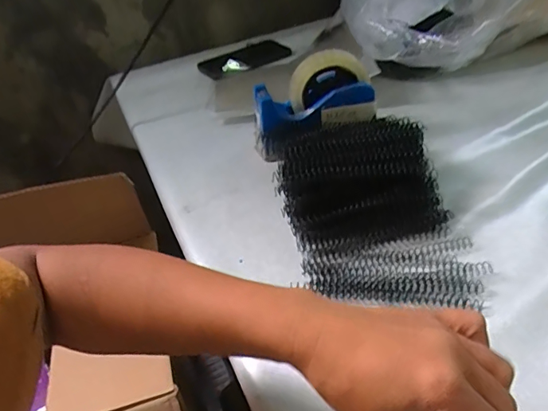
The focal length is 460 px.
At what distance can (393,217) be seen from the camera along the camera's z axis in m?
0.47

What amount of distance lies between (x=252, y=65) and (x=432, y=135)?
1.302ft

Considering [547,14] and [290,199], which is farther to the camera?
[547,14]

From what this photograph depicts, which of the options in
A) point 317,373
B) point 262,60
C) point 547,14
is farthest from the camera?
point 262,60

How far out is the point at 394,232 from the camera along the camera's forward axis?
474 mm

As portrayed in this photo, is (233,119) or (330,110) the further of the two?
(233,119)

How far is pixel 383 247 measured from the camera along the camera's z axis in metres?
0.47

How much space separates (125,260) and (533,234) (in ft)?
1.28

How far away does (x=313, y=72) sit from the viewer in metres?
0.57

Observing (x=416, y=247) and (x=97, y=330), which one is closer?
(x=97, y=330)

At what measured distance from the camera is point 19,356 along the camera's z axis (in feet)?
0.81

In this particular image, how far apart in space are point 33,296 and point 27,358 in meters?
0.04

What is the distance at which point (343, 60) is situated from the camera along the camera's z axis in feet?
1.87

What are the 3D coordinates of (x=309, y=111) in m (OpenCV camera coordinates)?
(0.045, -0.119, 0.583)

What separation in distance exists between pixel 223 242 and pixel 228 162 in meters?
0.14

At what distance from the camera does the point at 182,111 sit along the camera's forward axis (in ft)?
2.39

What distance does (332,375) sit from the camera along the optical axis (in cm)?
24.3

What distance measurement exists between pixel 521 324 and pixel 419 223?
132 millimetres

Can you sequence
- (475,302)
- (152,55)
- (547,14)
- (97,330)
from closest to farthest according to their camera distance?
1. (97,330)
2. (475,302)
3. (547,14)
4. (152,55)

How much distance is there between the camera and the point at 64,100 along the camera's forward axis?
0.98m

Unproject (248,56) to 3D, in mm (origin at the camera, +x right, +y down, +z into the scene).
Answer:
(-50, -289, 883)

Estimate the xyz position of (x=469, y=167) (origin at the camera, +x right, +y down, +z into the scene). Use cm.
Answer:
(23.6, -4.6, 55.2)

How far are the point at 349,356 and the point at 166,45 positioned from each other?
892mm
